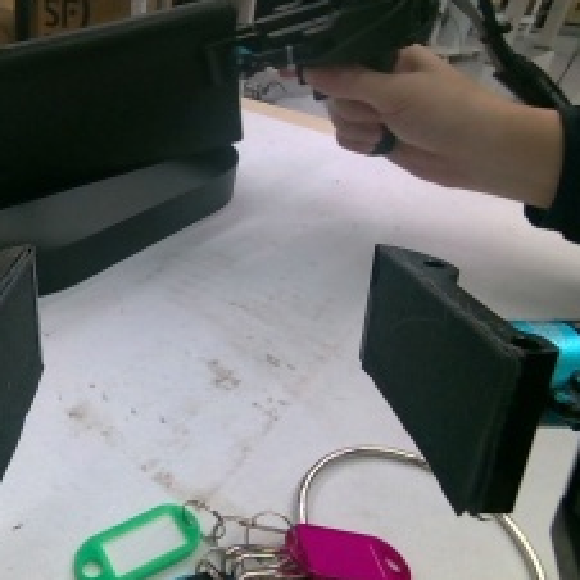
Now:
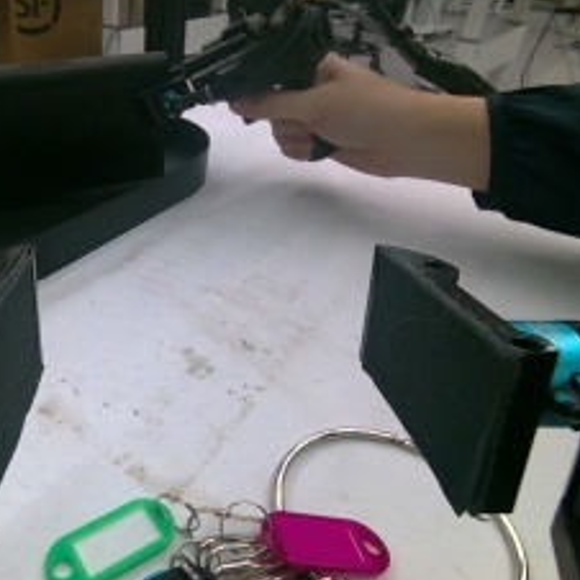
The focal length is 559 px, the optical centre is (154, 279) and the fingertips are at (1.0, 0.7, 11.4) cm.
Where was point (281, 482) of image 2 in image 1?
[305, 495]
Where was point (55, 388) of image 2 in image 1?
[84, 393]
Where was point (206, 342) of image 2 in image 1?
[232, 355]
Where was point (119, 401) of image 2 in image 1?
[146, 409]
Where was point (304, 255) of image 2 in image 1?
[329, 273]
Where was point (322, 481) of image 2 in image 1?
[345, 496]
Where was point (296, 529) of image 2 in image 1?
[319, 542]
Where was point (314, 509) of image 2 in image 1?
[337, 523]
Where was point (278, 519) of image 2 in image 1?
[302, 531]
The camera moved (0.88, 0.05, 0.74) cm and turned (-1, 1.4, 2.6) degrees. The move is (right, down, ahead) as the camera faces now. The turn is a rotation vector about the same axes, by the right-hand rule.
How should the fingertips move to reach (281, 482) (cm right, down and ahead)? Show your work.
In image 1: (305, 495)
Lens distortion: small
Corrected for the turn = (305, 495) rotated by (1, -1.4, -2.6) degrees = (299, 476)
Disparity in x = 299 - 281 = 18 px
Pixels from centre = 299 - 154 = 145 px
Depth = (focal length · move right - pixels from centre · move ahead) / disparity = (559 · 0.88 - 145 · 0.74) / 18 = (491.92 - 107.3) / 18 = 384.62 / 18 = 21.4 cm
Right of the camera = (x - centre x) · depth / focal length = (281 - 154) · 21.4 / 559 = 4.9 cm
Down from the camera = (y - centre y) · depth / focal length = (482 - 279) · 21.4 / 559 = 7.8 cm
Offset = (right, down, depth) - fingertips = (4.9, 7.8, 21.4) - (1.0, 0.7, 11.4) = (3.9, 7.1, 10.0) cm
Between the fingers? no
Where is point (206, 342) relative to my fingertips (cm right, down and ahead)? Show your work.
In image 1: (232, 355)
Lens distortion: small
Corrected for the turn = (232, 355) rotated by (1, -1.4, -2.6) degrees = (221, 342)
Disparity in x = 221 - 206 = 15 px
Pixels from centre = 221 - 154 = 67 px
Depth = (focal length · move right - pixels from centre · move ahead) / disparity = (559 · 0.88 - 67 · 0.74) / 15 = (491.92 - 49.58) / 15 = 442.34 / 15 = 29.5 cm
Right of the camera = (x - centre x) · depth / focal length = (206 - 154) · 29.5 / 559 = 2.7 cm
Down from the camera = (y - centre y) · depth / focal length = (342 - 279) · 29.5 / 559 = 3.3 cm
Offset = (right, down, depth) - fingertips = (2.7, 3.3, 29.5) - (1.0, 0.7, 11.4) = (1.7, 2.6, 18.1) cm
Between the fingers? no
